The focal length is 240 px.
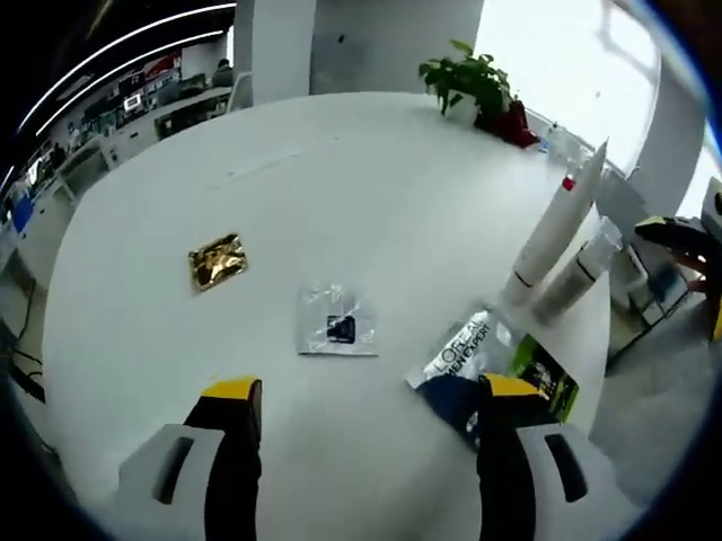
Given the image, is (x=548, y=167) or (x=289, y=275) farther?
(x=548, y=167)

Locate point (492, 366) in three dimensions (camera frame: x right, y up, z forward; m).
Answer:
(0.105, -0.081, 0.167)

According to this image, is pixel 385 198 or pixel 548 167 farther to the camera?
pixel 548 167

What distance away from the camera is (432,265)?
23.8cm

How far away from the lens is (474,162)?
0.454 metres

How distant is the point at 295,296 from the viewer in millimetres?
199

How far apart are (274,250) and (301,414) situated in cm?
15.8

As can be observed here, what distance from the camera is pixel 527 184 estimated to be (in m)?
0.441

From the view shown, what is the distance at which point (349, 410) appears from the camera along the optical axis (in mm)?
145

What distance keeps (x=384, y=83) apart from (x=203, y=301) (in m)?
2.953

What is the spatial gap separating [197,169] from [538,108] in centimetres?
239.9

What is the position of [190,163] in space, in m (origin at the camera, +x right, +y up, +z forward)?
(-0.369, 0.222, 0.363)

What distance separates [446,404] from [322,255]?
0.571 feet

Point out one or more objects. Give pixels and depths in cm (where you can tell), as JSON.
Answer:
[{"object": "white round table", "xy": [339, 169], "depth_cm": 35.1}, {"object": "gold sachet", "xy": [217, 262], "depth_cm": 21.3}, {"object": "small clear sachet", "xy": [336, 321]}, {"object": "tube", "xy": [553, 225], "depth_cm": 14.7}, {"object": "potted plant", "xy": [468, 79], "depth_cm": 56.4}]

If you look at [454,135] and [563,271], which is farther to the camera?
[454,135]

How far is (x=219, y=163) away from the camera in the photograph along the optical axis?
35.6 cm

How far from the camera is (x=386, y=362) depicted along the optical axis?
0.559 ft

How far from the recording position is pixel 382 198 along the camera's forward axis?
1.004 ft
